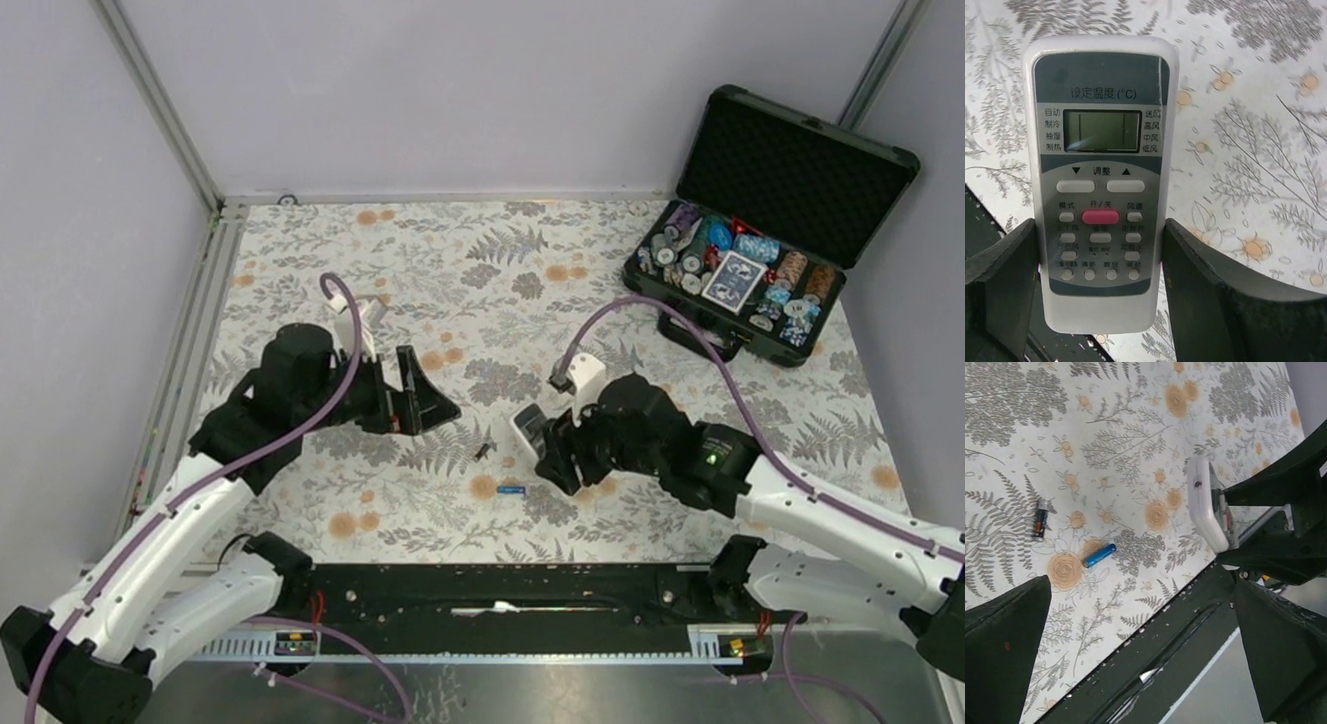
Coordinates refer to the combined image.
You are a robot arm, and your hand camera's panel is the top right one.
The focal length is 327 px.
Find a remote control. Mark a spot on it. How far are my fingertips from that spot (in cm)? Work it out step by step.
Where the fingertips would meet: pixel (1100, 224), depth ≈ 14.9 cm
Remote control: pixel (1100, 151), depth ≈ 11.8 cm
Ahead = object depth − fingertip depth = 11.8 − 14.9 = -3.1 cm
Right of the fingertips ≈ 0.0 cm
Down from the fingertips ≈ -3.0 cm
Straight-line distance = √(ahead² + right² + down²) = √((-3.1)² + 0.0² + (-3.0)²) = 4.3 cm
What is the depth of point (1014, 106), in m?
0.305
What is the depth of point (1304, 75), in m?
0.246
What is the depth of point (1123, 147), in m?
0.117
